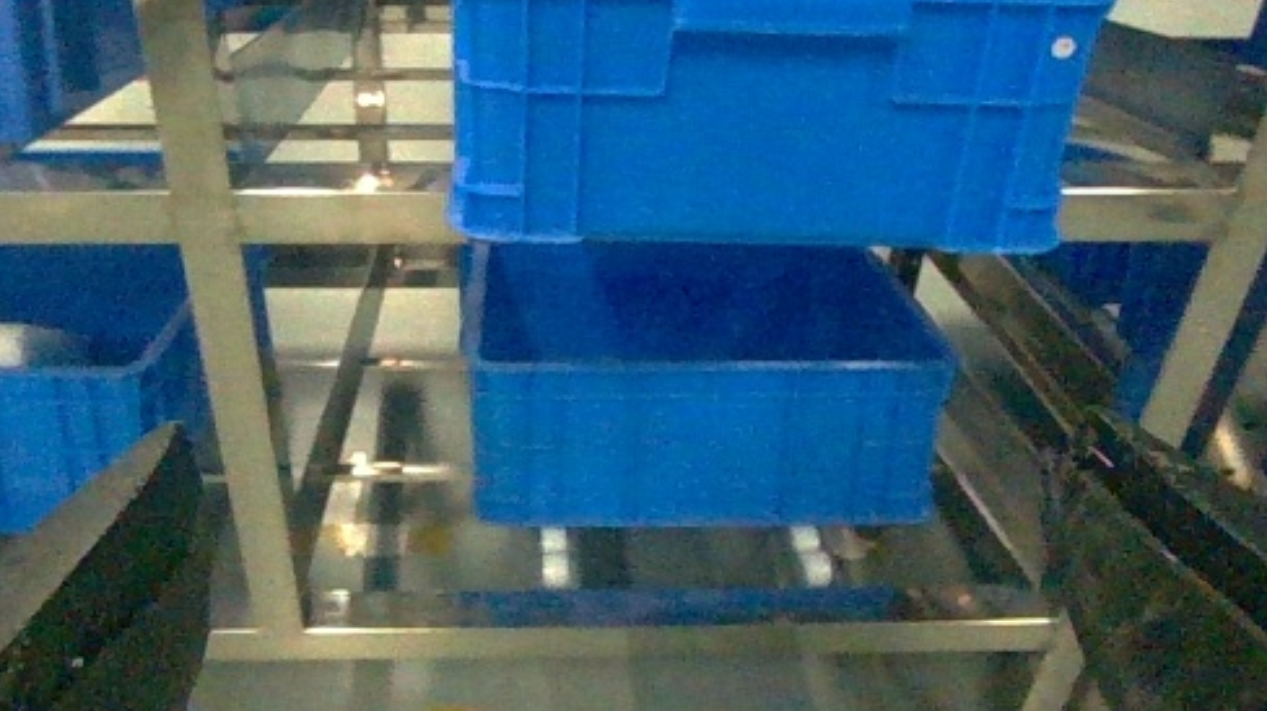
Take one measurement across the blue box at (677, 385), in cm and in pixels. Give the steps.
True size ≈ 40.1 cm
Endpoints: (473, 385), (948, 385)
Size in the image = 948 − 473 = 475 px
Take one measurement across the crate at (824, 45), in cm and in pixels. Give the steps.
True size ≈ 29.8 cm
Endpoints: (455, 37), (1088, 51)
Size in the image = √((1088 − 455)² + (51 − 37)²) = 633 px
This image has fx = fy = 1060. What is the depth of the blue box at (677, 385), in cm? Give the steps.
Distance = focal length × true size ÷ size in the image = 1060 × 40.1 ÷ 475 = 89.5 cm
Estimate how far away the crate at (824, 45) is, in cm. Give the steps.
Distance = focal length × true size ÷ size in the image = 1060 × 29.8 ÷ 633 = 49.9 cm
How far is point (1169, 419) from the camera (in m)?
0.739
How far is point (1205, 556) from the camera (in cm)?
8.2
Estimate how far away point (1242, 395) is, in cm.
77.0
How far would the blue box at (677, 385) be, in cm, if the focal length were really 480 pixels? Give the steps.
Distance = focal length × true size ÷ size in the image = 480 × 40.1 ÷ 475 = 40.5 cm
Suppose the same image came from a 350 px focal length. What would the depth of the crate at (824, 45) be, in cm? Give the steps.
Distance = focal length × true size ÷ size in the image = 350 × 29.8 ÷ 633 = 16.5 cm
